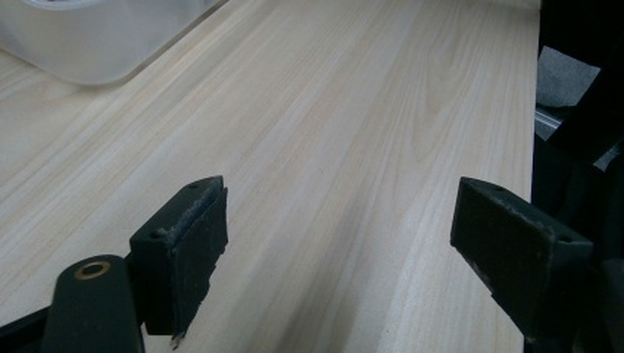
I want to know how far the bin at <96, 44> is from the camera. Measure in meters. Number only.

0.137

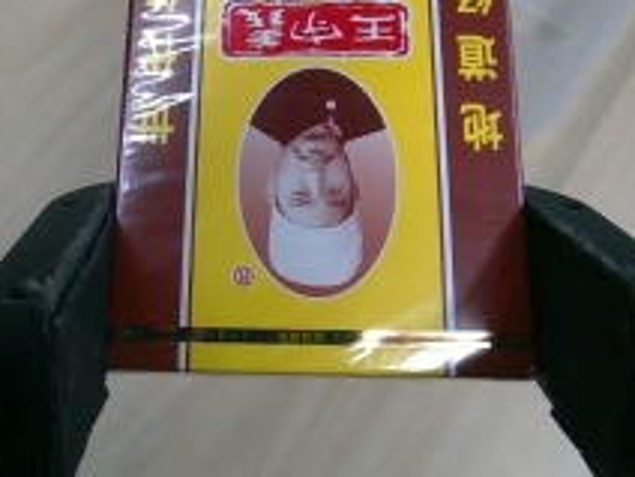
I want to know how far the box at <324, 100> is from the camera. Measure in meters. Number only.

0.095

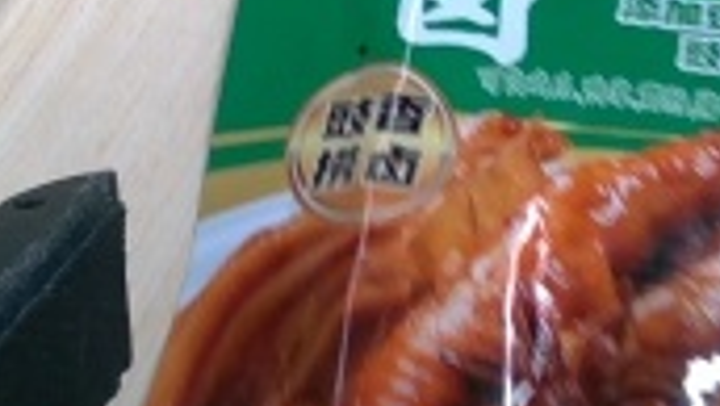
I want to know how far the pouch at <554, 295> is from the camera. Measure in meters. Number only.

0.118

